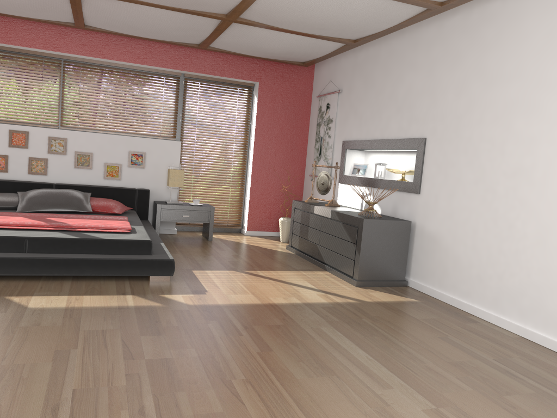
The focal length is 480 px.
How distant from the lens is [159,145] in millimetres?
6095

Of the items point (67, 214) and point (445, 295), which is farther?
point (67, 214)

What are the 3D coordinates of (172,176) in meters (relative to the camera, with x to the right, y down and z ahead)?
(-1.30, -0.40, 5.90)

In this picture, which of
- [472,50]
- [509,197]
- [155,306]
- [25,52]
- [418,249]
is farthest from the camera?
[25,52]

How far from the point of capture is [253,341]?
275cm

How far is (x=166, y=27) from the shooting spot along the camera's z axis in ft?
16.4

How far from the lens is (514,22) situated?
11.5 feet

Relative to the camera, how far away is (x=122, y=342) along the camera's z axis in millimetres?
2564

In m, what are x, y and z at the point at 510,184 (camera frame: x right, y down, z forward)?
(1.66, -0.18, 3.45)

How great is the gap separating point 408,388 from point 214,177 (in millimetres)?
4785

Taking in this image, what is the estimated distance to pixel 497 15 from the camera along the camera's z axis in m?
3.65

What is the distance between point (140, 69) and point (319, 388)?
5100 mm

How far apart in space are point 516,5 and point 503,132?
2.99 feet

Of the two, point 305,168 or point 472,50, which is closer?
point 472,50

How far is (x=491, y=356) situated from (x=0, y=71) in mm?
5864

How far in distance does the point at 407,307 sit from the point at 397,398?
162cm

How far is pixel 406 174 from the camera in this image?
4.85 m

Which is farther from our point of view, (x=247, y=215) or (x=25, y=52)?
(x=247, y=215)

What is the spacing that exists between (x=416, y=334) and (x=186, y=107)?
4.54m

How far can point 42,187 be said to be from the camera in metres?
5.52

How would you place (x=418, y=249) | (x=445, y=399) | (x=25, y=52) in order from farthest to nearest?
1. (x=25, y=52)
2. (x=418, y=249)
3. (x=445, y=399)

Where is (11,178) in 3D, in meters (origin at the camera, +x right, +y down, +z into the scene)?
(-3.08, -0.35, 5.57)

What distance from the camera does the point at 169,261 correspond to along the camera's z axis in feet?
12.6
